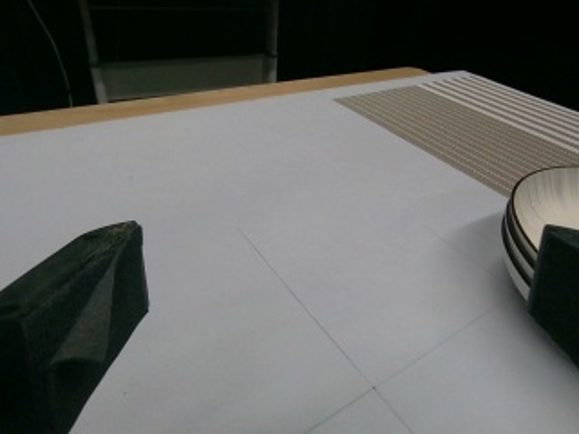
> depth of the point at (x=29, y=207)
[centimeters]
26.8 centimetres.
> Taking 50 centimetres as the threshold, is the point at (x=531, y=143) beyond it from the camera?
No.
> Give me the range from the camera to the point at (x=152, y=46). [centimeters]
149.8 centimetres.
> Pick the farther one: the point at (x=388, y=219) or the point at (x=509, y=259).
The point at (x=388, y=219).
